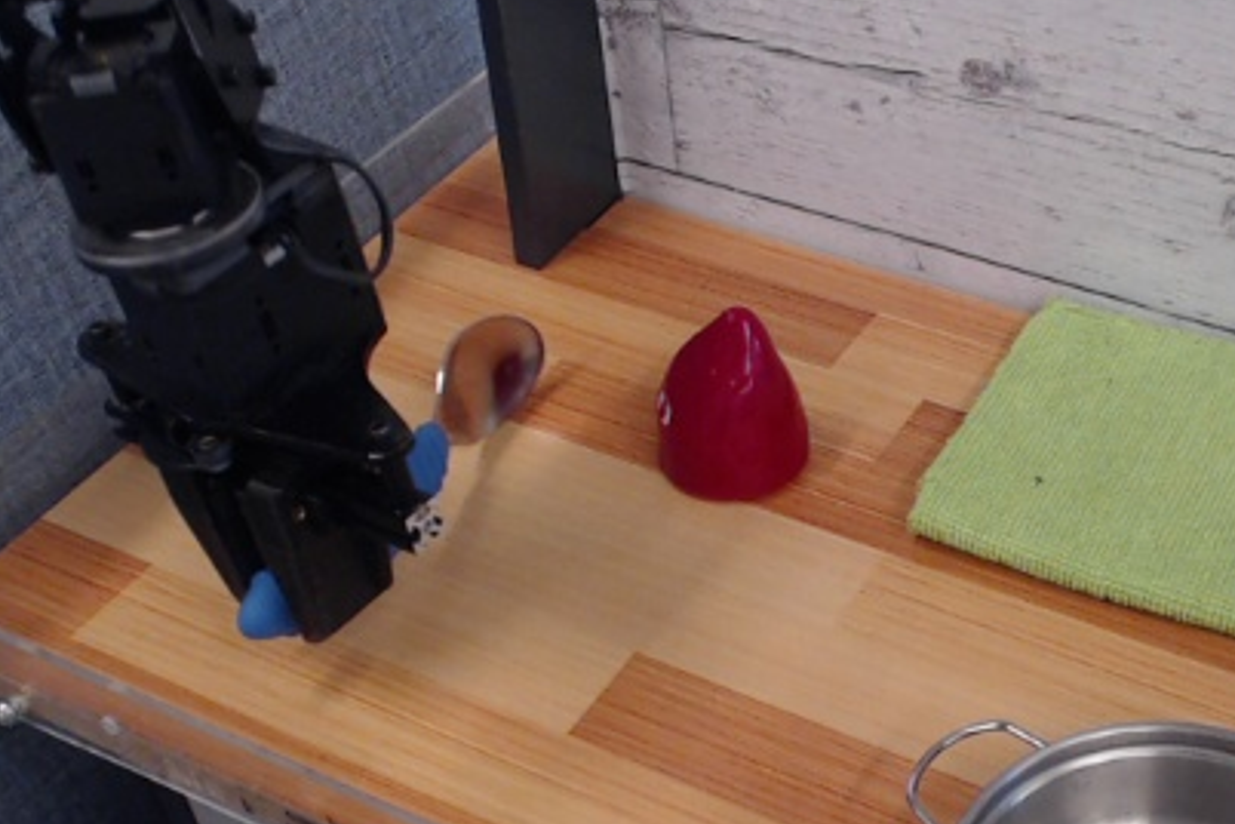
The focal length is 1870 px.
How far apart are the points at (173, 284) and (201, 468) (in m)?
0.059
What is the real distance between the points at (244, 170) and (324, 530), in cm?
8.1
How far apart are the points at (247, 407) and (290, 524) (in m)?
0.027
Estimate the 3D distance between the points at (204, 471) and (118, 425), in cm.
4.0
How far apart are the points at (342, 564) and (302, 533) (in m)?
0.027
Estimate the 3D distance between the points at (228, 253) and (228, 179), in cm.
1.6
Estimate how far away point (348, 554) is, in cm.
44.5
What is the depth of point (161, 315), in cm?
39.6
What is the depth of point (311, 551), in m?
0.422
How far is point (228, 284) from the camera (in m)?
0.394
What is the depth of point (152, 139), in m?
0.370
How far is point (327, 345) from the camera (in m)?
0.421
